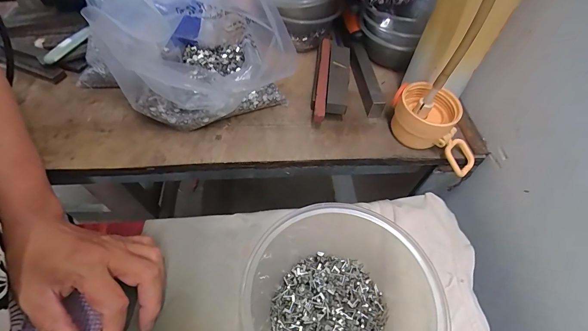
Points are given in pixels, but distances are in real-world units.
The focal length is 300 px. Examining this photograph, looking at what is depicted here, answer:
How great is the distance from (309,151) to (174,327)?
208 millimetres

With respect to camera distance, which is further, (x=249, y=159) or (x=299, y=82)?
(x=299, y=82)

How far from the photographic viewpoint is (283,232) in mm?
289

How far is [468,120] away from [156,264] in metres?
0.383

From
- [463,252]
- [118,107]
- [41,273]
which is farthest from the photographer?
[118,107]

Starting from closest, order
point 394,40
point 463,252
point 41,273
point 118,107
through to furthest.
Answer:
point 41,273 < point 463,252 < point 118,107 < point 394,40

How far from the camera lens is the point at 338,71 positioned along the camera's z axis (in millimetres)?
382

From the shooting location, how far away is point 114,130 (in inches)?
13.18

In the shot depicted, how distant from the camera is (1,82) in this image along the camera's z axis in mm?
287

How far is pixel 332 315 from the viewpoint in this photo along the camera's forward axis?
256 millimetres

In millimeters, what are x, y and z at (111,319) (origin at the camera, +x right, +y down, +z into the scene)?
(-136, 115, 227)

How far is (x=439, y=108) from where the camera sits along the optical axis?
0.342m

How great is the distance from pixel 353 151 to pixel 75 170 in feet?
0.957

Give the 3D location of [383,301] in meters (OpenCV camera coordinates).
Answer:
(0.081, 0.122, 0.273)

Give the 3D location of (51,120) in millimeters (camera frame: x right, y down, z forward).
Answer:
(-270, -51, 338)

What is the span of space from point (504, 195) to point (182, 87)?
0.390 m

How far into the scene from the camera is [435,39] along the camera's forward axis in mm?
360

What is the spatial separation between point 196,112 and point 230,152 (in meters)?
0.057

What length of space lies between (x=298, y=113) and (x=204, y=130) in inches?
4.49

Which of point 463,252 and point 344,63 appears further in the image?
point 344,63

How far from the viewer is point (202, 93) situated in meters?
0.332

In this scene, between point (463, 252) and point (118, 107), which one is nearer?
point (463, 252)

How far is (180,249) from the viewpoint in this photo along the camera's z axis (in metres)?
0.293
